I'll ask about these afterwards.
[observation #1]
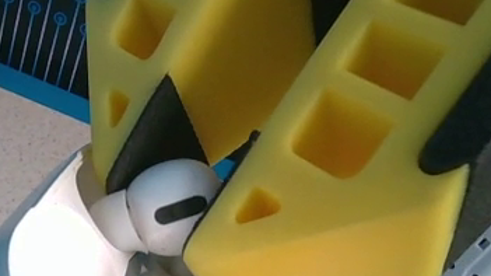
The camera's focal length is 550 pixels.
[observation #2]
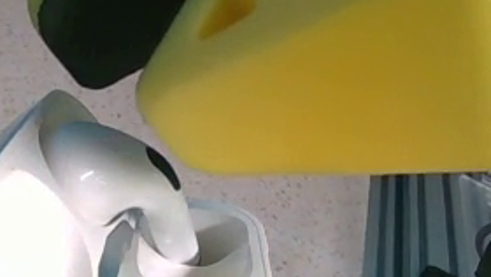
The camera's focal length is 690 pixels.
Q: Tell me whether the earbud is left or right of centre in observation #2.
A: left
